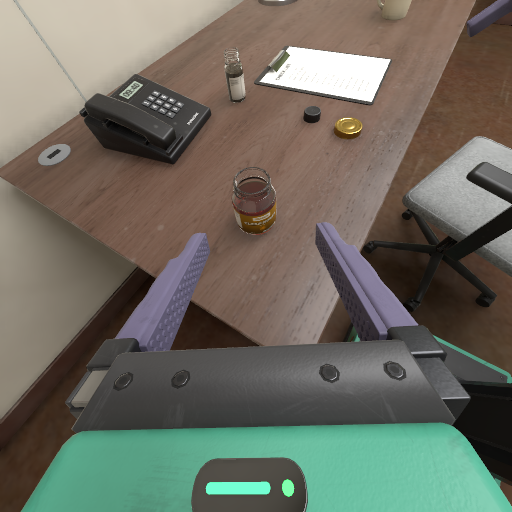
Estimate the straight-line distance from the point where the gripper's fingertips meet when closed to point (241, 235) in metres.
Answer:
0.224

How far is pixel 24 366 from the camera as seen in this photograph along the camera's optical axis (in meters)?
0.823

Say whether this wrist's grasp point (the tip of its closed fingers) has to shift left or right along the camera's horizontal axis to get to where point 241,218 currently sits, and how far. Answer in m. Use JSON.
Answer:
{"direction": "left", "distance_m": 0.027}

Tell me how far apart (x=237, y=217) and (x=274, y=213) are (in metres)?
0.061

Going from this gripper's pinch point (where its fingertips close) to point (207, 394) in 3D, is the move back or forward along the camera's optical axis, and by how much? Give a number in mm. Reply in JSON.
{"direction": "back", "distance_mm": 116}

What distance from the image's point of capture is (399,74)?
57.9 cm

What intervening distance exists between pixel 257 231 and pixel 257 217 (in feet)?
0.125

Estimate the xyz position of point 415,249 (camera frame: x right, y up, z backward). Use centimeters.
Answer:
(74.2, 3.0, -103.0)

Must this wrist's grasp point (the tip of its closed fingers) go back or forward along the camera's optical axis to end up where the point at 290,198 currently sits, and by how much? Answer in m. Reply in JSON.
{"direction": "forward", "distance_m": 0.251}

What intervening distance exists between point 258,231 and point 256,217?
0.039 metres

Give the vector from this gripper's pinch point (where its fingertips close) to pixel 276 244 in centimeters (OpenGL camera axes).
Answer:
(3.1, 0.6, -20.8)

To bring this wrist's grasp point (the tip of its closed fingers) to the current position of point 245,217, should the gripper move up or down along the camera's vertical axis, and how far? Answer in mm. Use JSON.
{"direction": "up", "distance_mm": 46}

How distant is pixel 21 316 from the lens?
2.422 feet

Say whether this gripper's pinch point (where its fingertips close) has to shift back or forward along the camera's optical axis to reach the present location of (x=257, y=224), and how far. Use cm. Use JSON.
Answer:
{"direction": "forward", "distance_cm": 18.6}

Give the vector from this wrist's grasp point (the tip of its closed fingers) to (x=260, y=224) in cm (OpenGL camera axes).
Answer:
(0.3, 3.7, -18.8)

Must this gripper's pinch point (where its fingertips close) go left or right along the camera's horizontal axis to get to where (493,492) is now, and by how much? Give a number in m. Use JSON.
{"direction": "right", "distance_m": 0.033}

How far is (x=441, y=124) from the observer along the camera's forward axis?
61.02 inches

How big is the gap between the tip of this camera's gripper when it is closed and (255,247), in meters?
0.208

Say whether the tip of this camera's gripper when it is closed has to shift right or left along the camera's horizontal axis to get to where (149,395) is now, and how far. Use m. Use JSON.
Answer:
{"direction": "left", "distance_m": 0.029}

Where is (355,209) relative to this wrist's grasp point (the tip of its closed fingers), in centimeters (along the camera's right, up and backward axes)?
(17.4, 7.0, -22.8)
